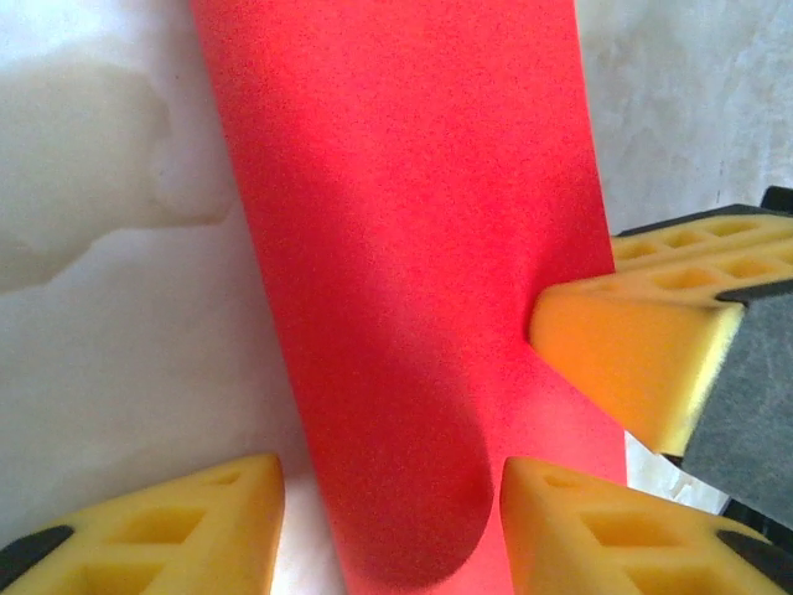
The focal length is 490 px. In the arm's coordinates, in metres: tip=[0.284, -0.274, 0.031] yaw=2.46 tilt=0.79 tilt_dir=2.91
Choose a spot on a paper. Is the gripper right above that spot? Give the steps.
Paper: pixel (409, 248)
Going straight down, the gripper lands at: (392, 479)
Gap right in the image ≈ 0.003 m
Gap up in the image ≈ 0.045 m
Image right, in the arm's axes = (cos(yaw), sin(yaw)) = (cos(2.46), sin(2.46)) = (-0.777, 0.630)
Image up, in the arm's axes = (-sin(yaw), cos(yaw)) = (-0.630, -0.777)
Move = gap right × image right + gap up × image up = 0.003 × (-0.777, 0.630) + 0.045 × (-0.630, -0.777) = (-0.031, -0.033) m
Target = tip + move = (0.284, -0.274) + (-0.031, -0.033) = (0.253, -0.307) m
Length of the move = √((-0.031)² + (-0.033)²) = 0.045 m
Lined up (within 0.02 m)? 0.045 ≥ 0.02, so no
